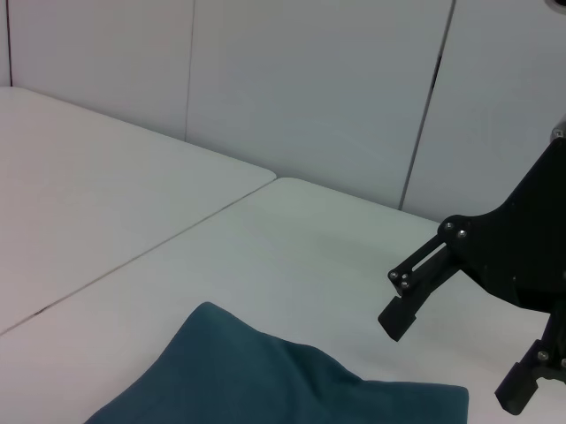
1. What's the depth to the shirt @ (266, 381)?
40.7 centimeters.
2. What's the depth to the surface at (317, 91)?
79.6 centimeters.
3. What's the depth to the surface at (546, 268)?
29.1 centimeters.
